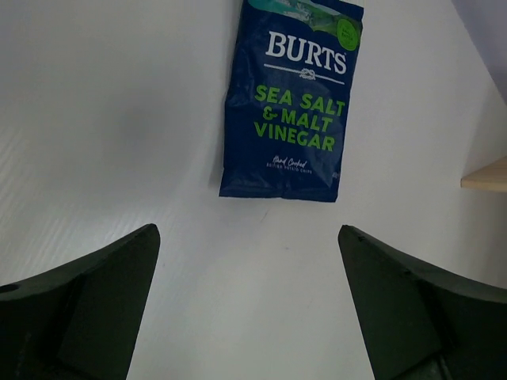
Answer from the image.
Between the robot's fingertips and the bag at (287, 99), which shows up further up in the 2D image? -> The bag at (287, 99)
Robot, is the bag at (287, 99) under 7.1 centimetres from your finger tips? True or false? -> False
